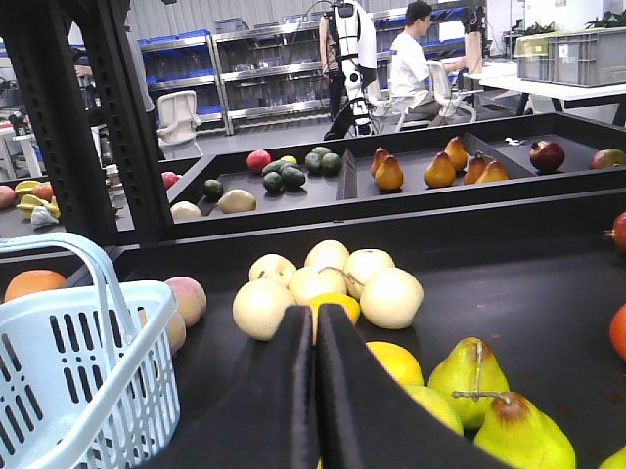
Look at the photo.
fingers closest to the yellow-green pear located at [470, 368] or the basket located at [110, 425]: The basket
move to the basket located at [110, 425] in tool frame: 14.9 cm left, 20.5 cm down, 18.6 cm forward
